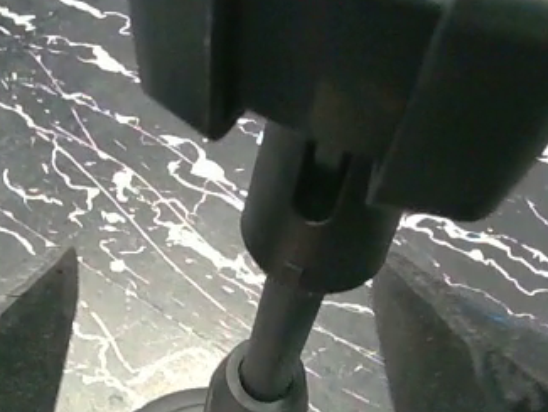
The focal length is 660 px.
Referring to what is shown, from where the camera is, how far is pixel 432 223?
0.38 metres

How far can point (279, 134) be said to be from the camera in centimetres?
8.4

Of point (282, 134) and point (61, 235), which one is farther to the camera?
point (61, 235)

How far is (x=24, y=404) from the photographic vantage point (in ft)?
0.37

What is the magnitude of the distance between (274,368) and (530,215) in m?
0.30

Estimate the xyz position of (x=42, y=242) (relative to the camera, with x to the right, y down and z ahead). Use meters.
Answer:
(-0.118, 0.019, 0.332)

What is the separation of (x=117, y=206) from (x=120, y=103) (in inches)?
3.09

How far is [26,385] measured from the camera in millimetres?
114

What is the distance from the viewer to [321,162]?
8.4 cm

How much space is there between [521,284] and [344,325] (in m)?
0.10

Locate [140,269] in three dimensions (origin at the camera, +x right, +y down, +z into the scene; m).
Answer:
(-0.067, 0.032, 0.331)

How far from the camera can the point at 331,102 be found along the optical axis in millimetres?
51

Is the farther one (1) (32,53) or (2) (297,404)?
(1) (32,53)

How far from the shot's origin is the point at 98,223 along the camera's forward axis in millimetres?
343

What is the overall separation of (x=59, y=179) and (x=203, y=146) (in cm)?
8.5

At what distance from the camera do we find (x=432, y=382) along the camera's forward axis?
0.12 meters

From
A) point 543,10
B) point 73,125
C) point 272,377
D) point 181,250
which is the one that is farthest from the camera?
point 73,125

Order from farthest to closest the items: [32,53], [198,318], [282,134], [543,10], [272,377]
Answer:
[32,53], [198,318], [272,377], [282,134], [543,10]

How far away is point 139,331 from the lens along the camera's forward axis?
0.31 metres

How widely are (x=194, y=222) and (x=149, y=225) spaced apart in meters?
0.02

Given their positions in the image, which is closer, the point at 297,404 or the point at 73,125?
the point at 297,404

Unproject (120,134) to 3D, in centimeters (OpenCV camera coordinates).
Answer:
(-9.1, -4.2, 38.4)
